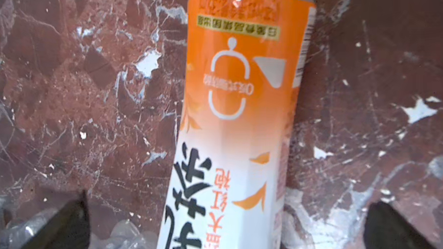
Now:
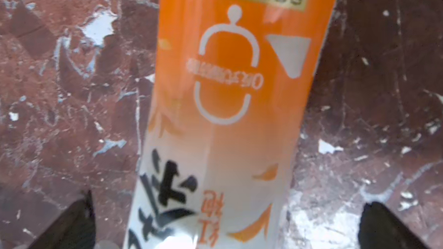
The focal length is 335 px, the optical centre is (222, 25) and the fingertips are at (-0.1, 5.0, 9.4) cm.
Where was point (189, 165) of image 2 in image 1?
[206, 150]
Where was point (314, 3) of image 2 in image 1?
[284, 35]
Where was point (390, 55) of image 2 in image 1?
[364, 77]
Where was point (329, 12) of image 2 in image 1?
[299, 42]
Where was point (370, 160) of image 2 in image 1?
[354, 162]
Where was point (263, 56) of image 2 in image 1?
[252, 71]
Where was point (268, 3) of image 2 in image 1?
[253, 36]
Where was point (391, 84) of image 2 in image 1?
[366, 100]
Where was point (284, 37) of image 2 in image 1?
[266, 58]
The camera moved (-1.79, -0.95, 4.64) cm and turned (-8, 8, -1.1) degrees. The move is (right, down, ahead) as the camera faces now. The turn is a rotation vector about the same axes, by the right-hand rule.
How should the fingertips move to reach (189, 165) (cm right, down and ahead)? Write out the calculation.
Match in image 1: (206, 150)
Lens distortion: small
Without the rotation = (206, 150) rotated by (8, -8, 1.1) degrees = (158, 100)
Disparity in y = 100 - 165 = -65 px
Pixels from centre = 100 - 25 = 75 px
Depth = (focal length · move down - pixels from centre · move ahead) / disparity = (335 · (-0.95) - 75 · 4.64) / (-65) = (-318.25 - 348) / (-65) = -666.25 / (-65) = 10.2 cm
Right of the camera ≈ -1.0 cm
Down from the camera ≈ 4.0 cm
Offset = (right, down, depth) - fingertips = (-1.0, 4.0, 10.2) - (-0.1, 5.0, 9.4) = (-0.9, -1.0, 0.8) cm
If I closed now, would that point be between the fingertips? maybe
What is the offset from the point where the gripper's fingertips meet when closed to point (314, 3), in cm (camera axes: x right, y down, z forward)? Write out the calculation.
Match in image 1: (284, 35)
Lens distortion: small
Without the rotation = (284, 35) rotated by (8, -8, 1.1) degrees = (237, -11)
Disparity in x = 237 - 314 = -77 px
Pixels from centre = 237 - 222 = 15 px
Depth = (focal length · move right - pixels from centre · move ahead) / disparity = (335 · (-1.79) - 15 · 4.64) / (-77) = (-599.65 - 69.6) / (-77) = -669.25 / (-77) = 8.7 cm
Right of the camera = (x - centre x) · depth / focal length = (314 - 222) · 8.7 / 335 = 2.4 cm
Down from the camera = (y - centre y) · depth / focal length = (3 - 25) · 8.7 / 335 = -0.6 cm
Offset = (right, down, depth) - fingertips = (2.4, -0.6, 8.7) - (-0.1, 5.0, 9.4) = (2.5, -5.6, -0.7) cm
If I closed now, would that point be between the fingertips? no
